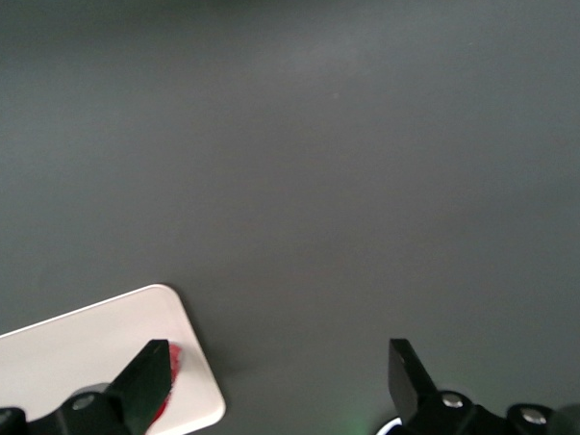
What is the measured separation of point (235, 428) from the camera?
25.23 inches

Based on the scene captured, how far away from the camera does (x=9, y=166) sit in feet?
1.722

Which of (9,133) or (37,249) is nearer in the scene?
(9,133)

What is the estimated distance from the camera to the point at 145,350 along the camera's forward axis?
132 millimetres

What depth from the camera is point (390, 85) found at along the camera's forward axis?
552 millimetres

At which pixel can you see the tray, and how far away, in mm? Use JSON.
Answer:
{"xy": [93, 352], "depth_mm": 588}

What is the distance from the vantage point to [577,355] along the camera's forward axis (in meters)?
0.683

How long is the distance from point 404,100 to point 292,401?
0.533 m

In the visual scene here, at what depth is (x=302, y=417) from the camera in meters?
0.650

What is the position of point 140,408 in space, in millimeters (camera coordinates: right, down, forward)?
(-47, 61, 118)

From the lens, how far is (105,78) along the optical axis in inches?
20.24

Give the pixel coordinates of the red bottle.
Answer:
[175,356]

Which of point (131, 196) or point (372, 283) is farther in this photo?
point (372, 283)

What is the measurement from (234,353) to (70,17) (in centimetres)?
54.3

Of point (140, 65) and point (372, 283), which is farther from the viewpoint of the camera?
point (372, 283)

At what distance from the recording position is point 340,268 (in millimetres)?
602

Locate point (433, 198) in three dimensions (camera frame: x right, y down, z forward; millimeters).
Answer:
(232, -30, 593)

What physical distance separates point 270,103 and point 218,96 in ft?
0.245

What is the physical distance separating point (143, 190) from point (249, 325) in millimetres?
269
